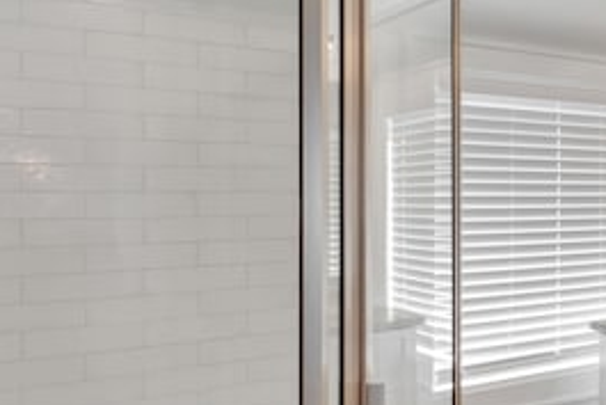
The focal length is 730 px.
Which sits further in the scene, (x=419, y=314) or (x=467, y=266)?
(x=467, y=266)

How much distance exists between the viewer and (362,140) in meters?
1.30

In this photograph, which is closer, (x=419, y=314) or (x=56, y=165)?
(x=419, y=314)

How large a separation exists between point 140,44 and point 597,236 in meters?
1.86

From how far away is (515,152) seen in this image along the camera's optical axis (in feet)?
8.87

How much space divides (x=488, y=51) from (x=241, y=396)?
1.50 metres

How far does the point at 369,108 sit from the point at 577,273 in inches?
71.8

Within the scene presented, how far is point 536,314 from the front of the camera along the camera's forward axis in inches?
108

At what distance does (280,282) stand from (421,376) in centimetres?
40

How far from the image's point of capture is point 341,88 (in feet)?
4.00

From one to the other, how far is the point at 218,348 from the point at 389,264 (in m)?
0.80

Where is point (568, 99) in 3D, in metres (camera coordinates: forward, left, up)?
(2.78, -1.05, 0.41)

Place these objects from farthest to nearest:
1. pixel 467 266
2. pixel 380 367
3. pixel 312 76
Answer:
pixel 467 266 > pixel 380 367 > pixel 312 76

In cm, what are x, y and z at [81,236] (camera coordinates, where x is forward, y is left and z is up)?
(201, 54, -10)

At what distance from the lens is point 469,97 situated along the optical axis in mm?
2623

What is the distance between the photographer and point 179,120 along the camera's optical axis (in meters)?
2.13

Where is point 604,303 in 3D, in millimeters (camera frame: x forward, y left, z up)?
(2850, -1257, -416)

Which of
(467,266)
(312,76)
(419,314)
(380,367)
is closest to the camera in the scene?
(312,76)

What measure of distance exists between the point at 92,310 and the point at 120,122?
0.49m

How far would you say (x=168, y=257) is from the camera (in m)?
2.10

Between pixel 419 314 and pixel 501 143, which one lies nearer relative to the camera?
pixel 419 314

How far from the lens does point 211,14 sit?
2.14 meters

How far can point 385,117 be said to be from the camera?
1449mm
